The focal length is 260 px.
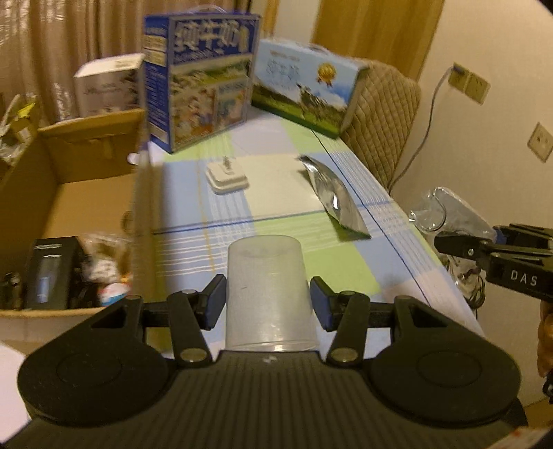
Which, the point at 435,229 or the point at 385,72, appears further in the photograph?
the point at 385,72

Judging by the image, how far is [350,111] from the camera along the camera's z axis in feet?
2.034

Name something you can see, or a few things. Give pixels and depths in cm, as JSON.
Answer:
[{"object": "quilted chair", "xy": [380, 117], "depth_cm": 82.9}, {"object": "silver foil pouch", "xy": [334, 197], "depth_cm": 41.1}, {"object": "translucent plastic cup", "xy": [268, 294], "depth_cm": 13.0}, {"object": "small white square box", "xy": [226, 176], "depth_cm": 42.9}, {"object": "checked tablecloth", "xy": [214, 249], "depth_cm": 36.0}, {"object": "open cardboard box", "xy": [69, 193], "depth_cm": 37.0}]

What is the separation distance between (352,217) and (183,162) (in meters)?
0.330

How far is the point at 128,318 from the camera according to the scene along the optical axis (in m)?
0.073

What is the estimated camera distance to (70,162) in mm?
360

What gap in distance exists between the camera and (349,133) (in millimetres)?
822

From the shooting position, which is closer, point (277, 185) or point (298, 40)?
point (277, 185)

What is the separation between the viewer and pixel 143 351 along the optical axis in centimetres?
5.6

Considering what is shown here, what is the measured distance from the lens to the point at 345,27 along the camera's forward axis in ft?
1.975

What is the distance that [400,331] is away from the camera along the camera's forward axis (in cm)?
6.9

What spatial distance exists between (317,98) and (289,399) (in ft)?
2.134

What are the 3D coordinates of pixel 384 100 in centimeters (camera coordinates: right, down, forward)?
(40.7, -42.0, 78.3)

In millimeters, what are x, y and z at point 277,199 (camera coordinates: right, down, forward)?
(13, -34, 451)

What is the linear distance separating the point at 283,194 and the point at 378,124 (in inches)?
24.29

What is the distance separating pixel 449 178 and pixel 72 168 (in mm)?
1121

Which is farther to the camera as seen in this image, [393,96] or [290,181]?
[393,96]

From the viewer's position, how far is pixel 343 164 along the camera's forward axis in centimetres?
56.4
